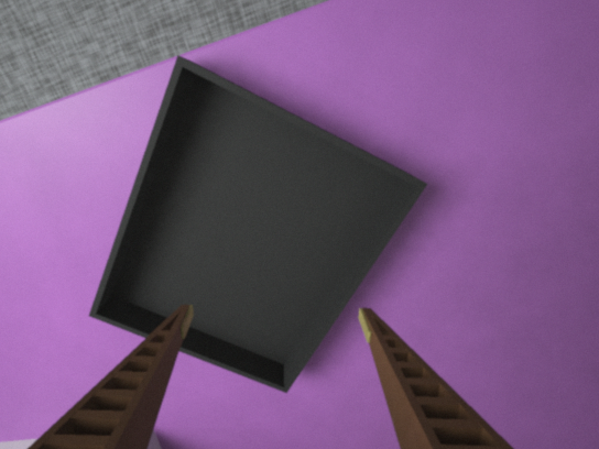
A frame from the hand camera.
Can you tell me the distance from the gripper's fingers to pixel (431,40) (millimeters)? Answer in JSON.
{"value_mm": 216}
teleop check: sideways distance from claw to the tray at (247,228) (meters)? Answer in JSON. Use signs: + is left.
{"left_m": 0.025}
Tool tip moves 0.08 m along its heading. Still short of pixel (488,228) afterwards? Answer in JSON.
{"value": true}
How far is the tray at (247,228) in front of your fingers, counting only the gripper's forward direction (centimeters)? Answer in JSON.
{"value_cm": 14.7}
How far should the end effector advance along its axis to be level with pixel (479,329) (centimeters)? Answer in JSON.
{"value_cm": 14.9}
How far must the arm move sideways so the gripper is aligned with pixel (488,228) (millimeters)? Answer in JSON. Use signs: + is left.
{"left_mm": -174}
